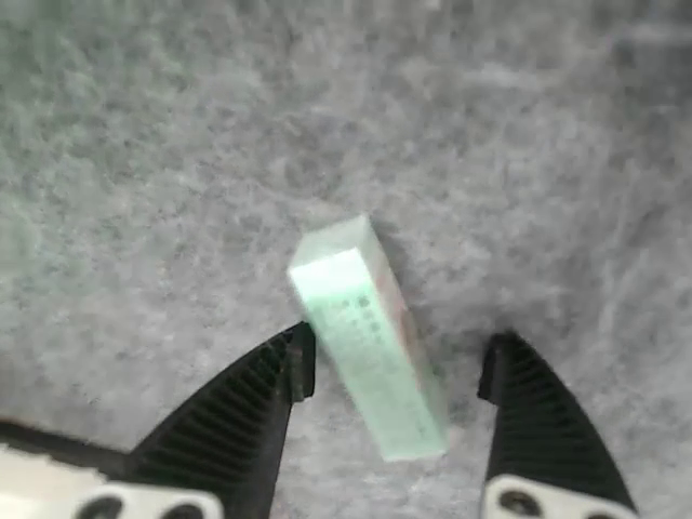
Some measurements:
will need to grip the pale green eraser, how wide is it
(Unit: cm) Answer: About 2.2 cm.
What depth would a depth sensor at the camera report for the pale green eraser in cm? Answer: About 10.7 cm.
